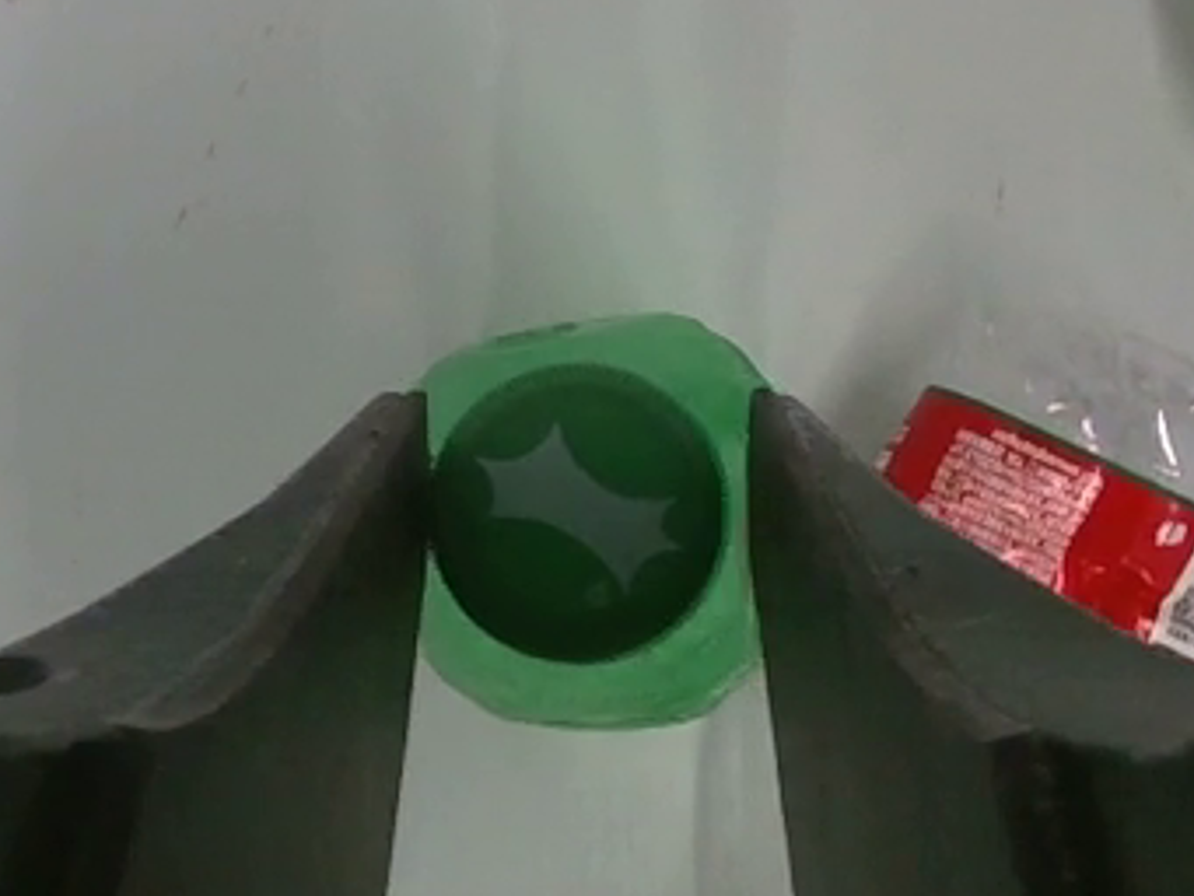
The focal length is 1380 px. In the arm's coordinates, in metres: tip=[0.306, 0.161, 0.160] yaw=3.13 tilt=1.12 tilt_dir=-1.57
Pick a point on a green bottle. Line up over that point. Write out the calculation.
Green bottle: pixel (593, 582)
Where the gripper would land: (585, 428)
Offset right in the image ≈ 0.001 m
Offset up in the image ≈ -0.016 m
Image right, in the arm's axes = (cos(yaw), sin(yaw)) = (cos(3.13), sin(3.13)) = (-1.000, 0.012)
Image up, in the arm's axes = (-sin(yaw), cos(yaw)) = (-0.012, -1.000)
Move = offset right × image right + offset up × image up = 0.001 × (-1.000, 0.012) + (-0.016) × (-0.012, -1.000) = (-0.001, 0.016) m
New position = tip + move = (0.306, 0.161) + (-0.001, 0.016) = (0.305, 0.177) m
Distance to move = √((-0.001)² + 0.016²) = 0.016 m
Lined up before the move (within 0.02 m)? 0.016 < 0.02, so yes
